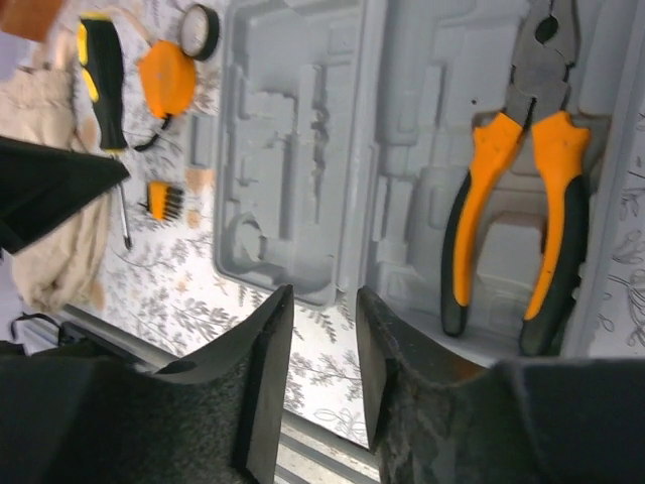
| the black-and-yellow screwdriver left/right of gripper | left |
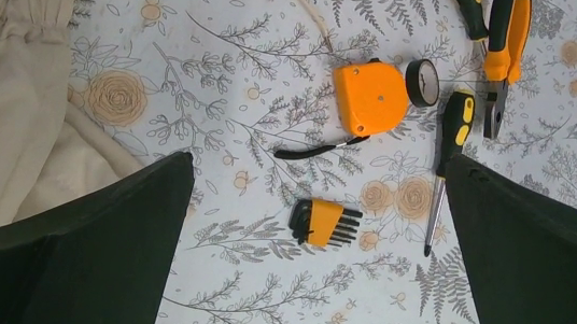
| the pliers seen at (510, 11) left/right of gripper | right |
